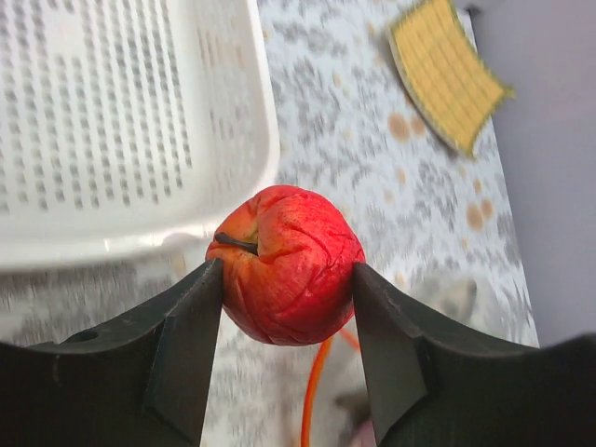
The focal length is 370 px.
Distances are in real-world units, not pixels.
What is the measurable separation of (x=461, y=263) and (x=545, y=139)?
0.281 m

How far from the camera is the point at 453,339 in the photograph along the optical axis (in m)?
0.073

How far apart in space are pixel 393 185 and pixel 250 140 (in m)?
0.227

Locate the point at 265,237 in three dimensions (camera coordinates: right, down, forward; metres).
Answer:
(-0.009, 0.004, 0.137)

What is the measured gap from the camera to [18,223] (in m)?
0.236

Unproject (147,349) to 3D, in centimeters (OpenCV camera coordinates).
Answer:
(-2.8, 2.4, 7.0)

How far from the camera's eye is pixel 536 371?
43 mm

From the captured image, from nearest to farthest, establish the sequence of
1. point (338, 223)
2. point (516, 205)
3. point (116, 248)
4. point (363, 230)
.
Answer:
1. point (338, 223)
2. point (116, 248)
3. point (363, 230)
4. point (516, 205)

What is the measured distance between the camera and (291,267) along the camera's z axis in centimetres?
12.8

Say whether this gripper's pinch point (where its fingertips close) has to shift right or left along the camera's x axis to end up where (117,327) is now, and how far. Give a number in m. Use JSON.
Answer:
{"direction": "left", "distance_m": 0.037}

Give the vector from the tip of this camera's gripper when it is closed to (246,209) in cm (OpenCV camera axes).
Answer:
(-1.7, -2.5, 0.6)

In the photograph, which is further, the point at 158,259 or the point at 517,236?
the point at 517,236

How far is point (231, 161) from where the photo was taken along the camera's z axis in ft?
1.041

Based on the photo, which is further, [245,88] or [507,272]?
[507,272]

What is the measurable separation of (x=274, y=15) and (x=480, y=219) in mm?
399

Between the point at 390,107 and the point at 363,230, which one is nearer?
the point at 363,230

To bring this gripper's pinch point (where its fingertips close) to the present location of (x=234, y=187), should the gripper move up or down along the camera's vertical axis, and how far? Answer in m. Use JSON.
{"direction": "up", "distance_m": 0.051}

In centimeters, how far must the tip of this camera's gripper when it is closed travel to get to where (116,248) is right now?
10.0

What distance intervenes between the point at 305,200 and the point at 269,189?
0.064 ft

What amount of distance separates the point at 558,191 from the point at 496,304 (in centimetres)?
21.9

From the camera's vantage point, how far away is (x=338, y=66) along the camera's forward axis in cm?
43.2

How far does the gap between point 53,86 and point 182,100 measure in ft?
0.309

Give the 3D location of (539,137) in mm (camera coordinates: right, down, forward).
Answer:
(410, -147, 594)

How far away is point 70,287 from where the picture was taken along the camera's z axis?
25.0 centimetres

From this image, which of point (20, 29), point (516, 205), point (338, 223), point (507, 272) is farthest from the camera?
point (516, 205)

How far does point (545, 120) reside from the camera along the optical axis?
1.927 feet

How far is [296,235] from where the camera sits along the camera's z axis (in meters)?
0.132
